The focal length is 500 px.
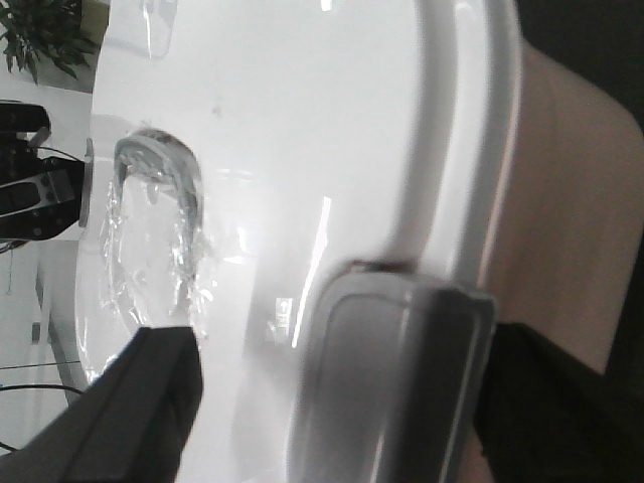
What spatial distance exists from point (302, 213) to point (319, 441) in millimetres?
48

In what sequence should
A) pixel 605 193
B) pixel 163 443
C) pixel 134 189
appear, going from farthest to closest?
pixel 134 189 → pixel 605 193 → pixel 163 443

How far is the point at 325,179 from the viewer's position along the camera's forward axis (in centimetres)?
10.8

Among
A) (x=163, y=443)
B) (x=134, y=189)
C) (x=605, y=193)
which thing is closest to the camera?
(x=163, y=443)

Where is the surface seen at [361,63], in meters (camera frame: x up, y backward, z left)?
(0.032, -0.099, -0.008)

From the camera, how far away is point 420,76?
8.8 centimetres

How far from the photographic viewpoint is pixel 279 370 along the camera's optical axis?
0.118m

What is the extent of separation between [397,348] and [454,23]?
2.26 inches

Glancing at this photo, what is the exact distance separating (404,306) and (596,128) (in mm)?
75

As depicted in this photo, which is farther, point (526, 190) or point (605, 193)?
point (605, 193)

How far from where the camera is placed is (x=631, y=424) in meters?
0.068

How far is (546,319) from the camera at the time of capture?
0.393 ft

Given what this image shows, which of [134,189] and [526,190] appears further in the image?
[134,189]

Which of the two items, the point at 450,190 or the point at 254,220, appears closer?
the point at 450,190

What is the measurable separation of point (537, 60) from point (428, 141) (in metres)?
0.029

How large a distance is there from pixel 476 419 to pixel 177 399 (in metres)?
0.054

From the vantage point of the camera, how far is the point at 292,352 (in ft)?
0.374

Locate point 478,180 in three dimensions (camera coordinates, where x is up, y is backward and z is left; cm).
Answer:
(0.8, -8.7, -2.7)

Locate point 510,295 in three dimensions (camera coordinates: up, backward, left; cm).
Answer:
(-1.5, -10.4, -3.9)

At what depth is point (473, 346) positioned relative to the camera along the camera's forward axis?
80mm

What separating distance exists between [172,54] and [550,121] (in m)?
0.140

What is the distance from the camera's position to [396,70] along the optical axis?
9.1 cm

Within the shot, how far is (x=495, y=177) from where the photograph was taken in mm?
89
